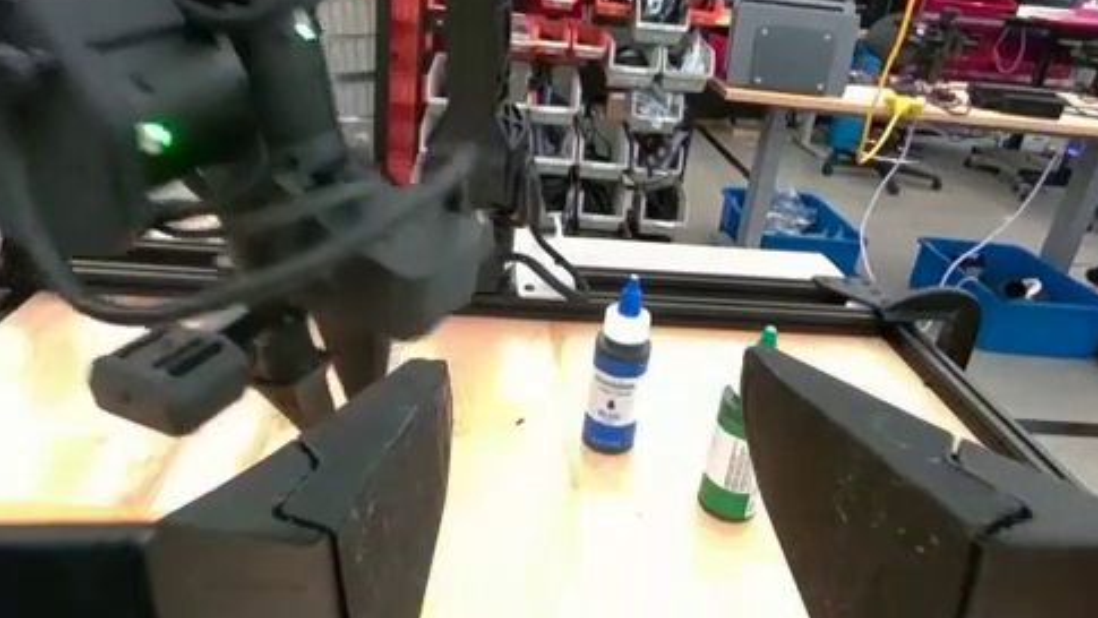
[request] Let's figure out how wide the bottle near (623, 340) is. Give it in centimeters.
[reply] Roughly 3.3 centimeters.
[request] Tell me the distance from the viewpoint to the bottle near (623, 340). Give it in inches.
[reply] Roughly 17.0 inches.
